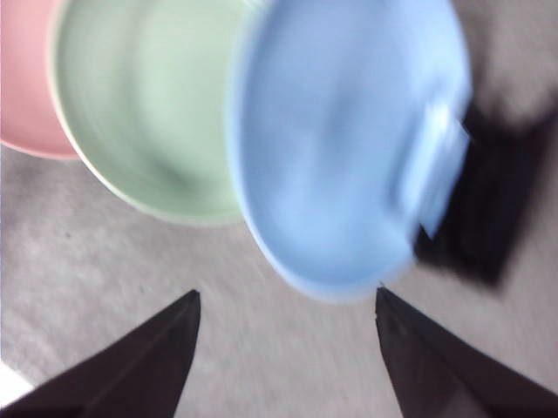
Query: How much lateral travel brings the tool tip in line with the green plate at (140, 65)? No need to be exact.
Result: 0.10 metres to the left.
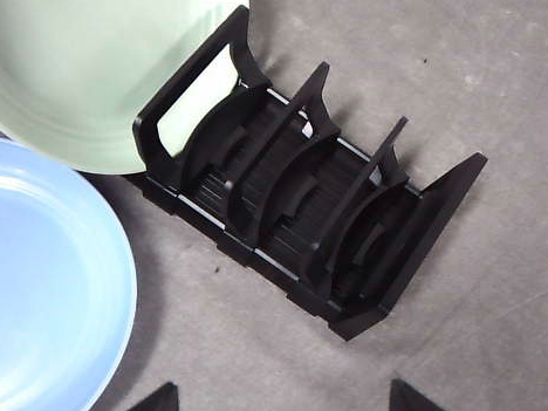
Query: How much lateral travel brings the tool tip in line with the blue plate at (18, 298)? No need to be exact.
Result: 0.16 metres to the left.
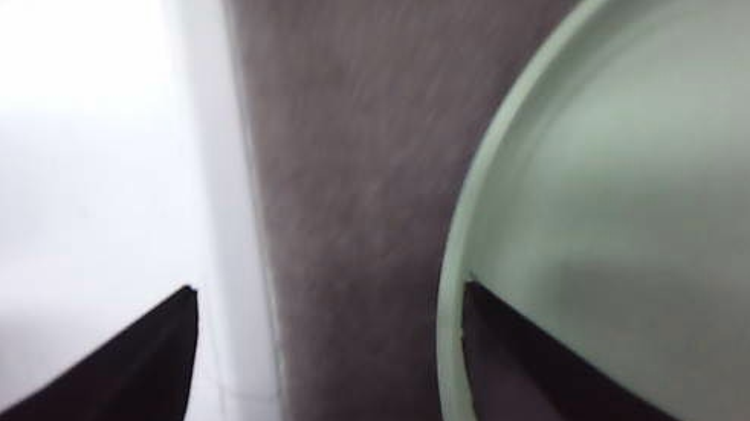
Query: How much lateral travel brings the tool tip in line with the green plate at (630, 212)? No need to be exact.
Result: 0.08 metres to the right.
